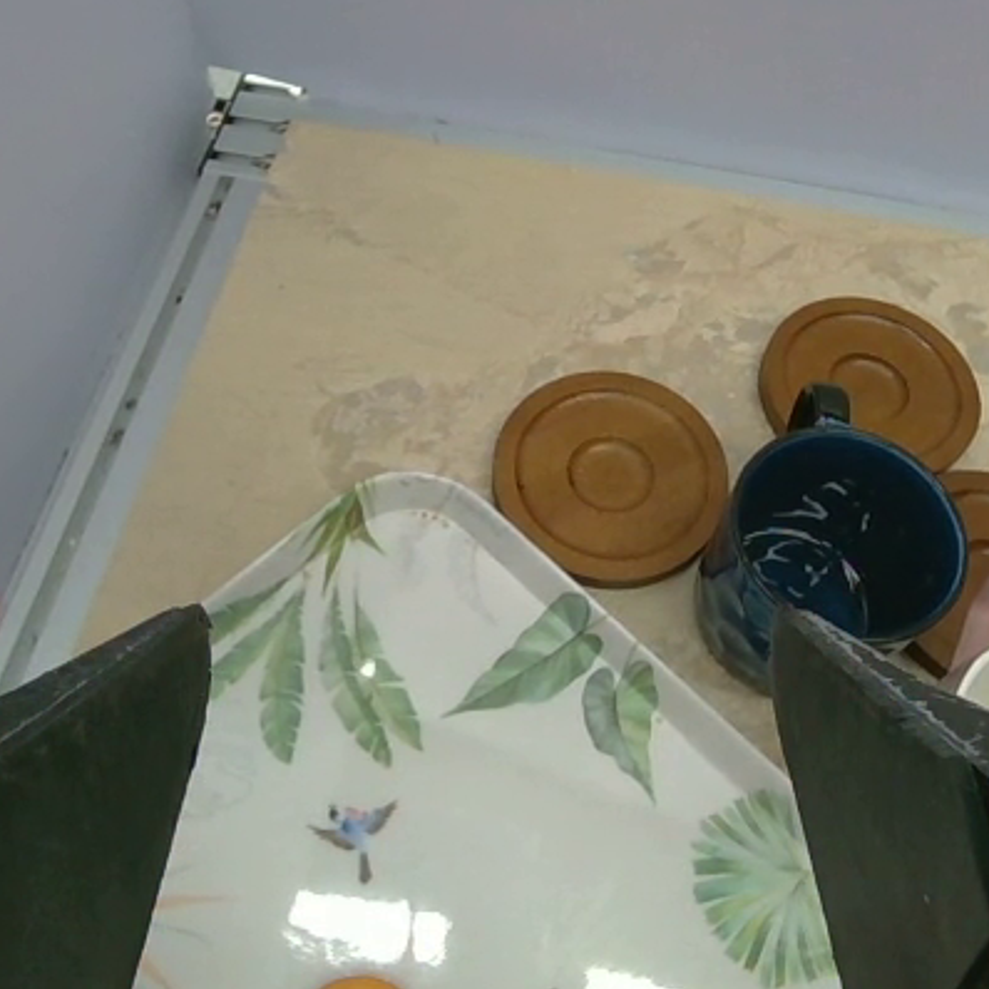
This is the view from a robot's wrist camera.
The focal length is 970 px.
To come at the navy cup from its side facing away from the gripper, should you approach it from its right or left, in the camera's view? right
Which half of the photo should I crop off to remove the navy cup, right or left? right
